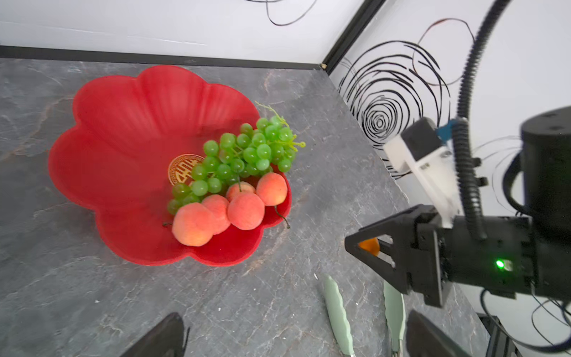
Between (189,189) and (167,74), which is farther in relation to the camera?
(167,74)

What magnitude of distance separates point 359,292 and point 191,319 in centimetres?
25.3

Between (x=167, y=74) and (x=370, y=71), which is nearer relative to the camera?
(x=167, y=74)

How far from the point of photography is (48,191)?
0.823ft

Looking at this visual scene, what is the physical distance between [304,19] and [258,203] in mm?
431

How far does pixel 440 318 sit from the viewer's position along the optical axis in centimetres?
43.7

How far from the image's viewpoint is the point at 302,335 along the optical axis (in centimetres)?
30.2

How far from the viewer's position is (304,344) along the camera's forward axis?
0.299 meters

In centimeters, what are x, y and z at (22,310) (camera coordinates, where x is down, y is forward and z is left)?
(10.3, 20.5, 21.7)

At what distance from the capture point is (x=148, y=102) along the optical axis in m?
0.316

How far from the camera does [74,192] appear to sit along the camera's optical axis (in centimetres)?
21.9

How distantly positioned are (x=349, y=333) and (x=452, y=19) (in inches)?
22.68

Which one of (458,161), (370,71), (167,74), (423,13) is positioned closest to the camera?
(458,161)

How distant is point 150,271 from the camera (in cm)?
25.9

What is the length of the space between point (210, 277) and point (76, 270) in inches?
4.88

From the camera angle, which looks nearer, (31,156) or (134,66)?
(31,156)

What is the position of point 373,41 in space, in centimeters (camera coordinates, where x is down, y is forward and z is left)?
(-32.1, 59.9, -22.1)

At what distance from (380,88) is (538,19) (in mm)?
288

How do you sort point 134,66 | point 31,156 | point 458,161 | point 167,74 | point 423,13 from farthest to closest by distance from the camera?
point 423,13
point 134,66
point 167,74
point 31,156
point 458,161

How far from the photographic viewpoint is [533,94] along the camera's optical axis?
412mm

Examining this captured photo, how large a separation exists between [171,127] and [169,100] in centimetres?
3.3

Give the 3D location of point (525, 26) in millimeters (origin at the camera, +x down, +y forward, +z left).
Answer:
(-246, 404, -418)

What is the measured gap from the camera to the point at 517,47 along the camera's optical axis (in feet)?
1.364
